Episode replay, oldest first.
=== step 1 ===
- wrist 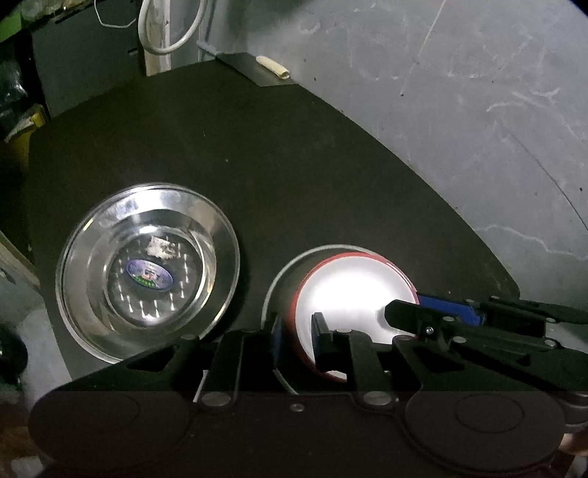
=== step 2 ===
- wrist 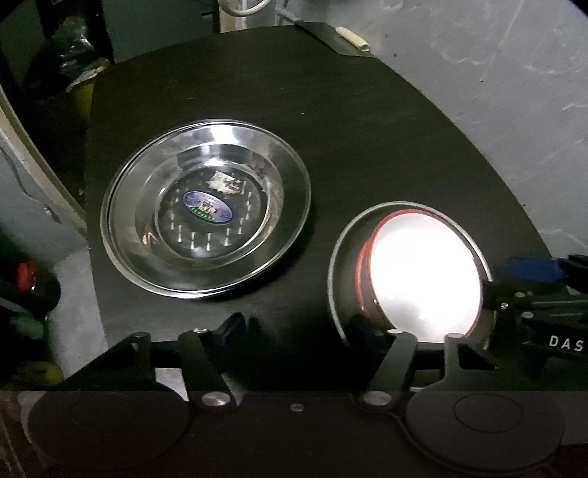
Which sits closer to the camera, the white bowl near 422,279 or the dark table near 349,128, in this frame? the white bowl
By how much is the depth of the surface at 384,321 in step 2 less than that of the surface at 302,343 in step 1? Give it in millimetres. 21 mm
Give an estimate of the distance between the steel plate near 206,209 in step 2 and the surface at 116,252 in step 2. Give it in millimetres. ~81 mm
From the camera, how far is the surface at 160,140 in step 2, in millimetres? ~212 mm
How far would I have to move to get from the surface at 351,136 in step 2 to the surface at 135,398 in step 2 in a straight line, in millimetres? ~301 mm
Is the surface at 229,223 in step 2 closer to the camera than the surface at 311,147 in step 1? yes
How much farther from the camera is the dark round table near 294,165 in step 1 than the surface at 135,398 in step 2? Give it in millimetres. 273 mm
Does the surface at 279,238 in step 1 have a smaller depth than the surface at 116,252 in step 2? no
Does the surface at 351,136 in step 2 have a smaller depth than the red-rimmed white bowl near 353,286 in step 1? no
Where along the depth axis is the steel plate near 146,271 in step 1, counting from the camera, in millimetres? ~213 mm
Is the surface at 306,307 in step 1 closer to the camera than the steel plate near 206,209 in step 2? yes
